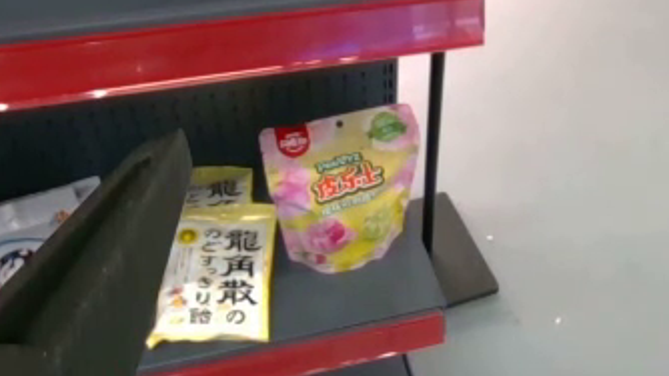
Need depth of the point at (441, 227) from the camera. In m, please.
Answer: 1.56 m.
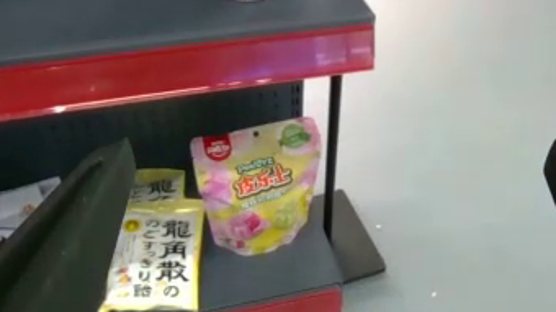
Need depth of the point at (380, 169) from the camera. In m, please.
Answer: 1.78 m.
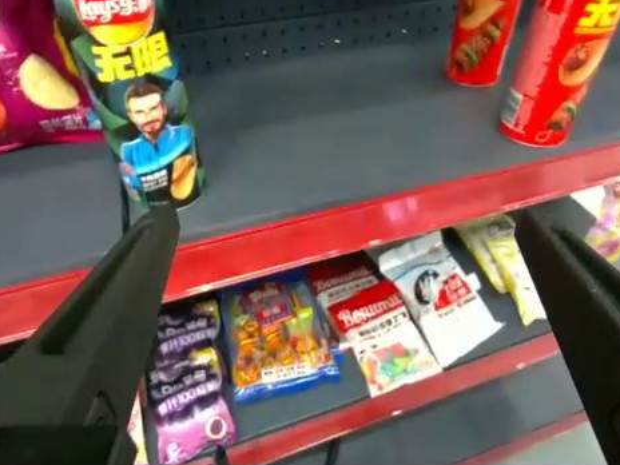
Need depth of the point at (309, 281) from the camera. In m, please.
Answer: 0.81 m.
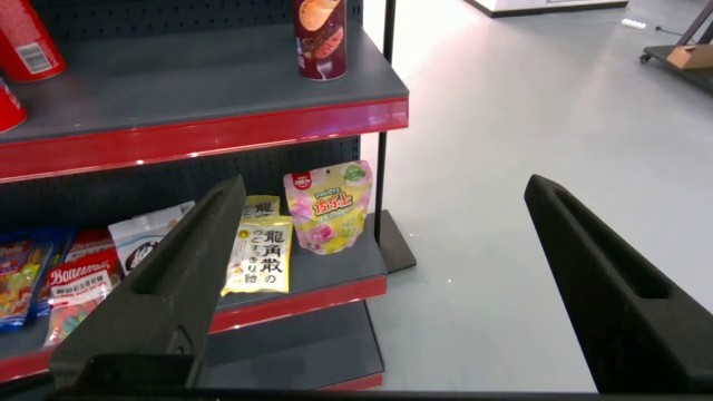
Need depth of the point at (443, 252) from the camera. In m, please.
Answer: 1.55 m.
